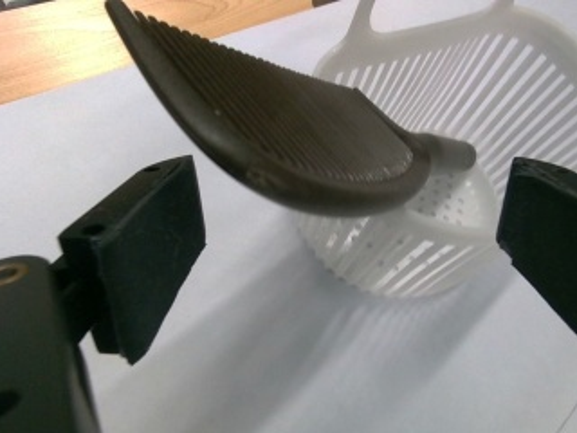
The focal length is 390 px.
Find the distance between the surface at (177, 304) and the camera. Measure in centimeters. A rough figure will do. 18
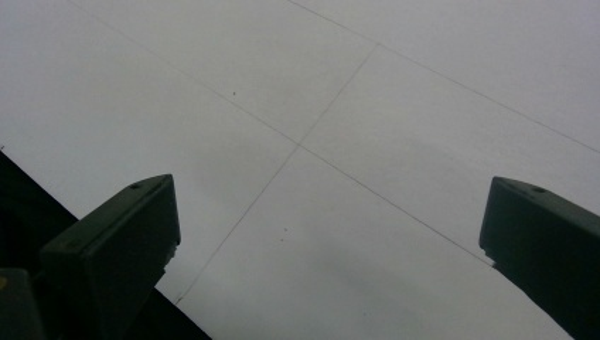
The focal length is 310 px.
Find the distance between the surface at (129, 206) and the camera. Measure in centimeters. A rough figure will do. 7
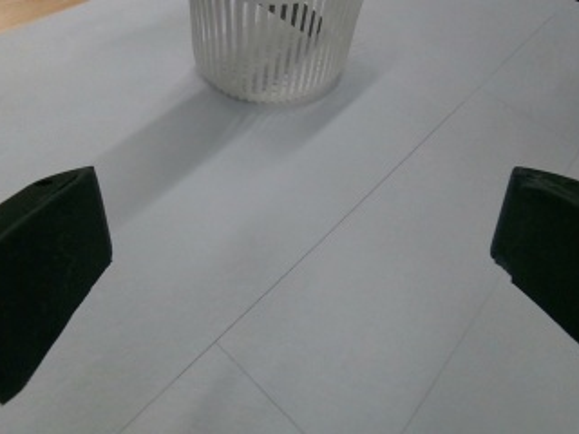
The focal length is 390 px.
Find the distance between the surface at (284, 330) and the camera. Measure in centimeters. A rough figure will do. 20
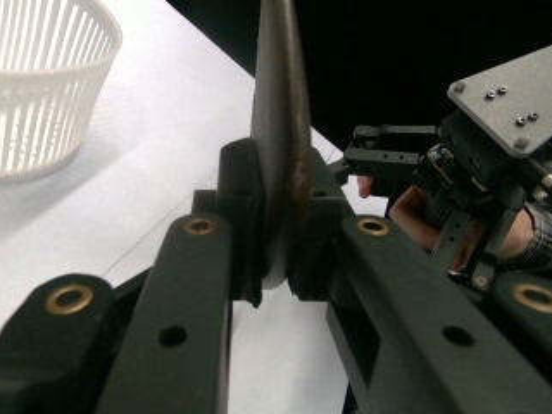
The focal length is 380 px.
Find the distance between the surface at (114, 133) and the camera. Measure in centimeters. A rough figure will do. 32
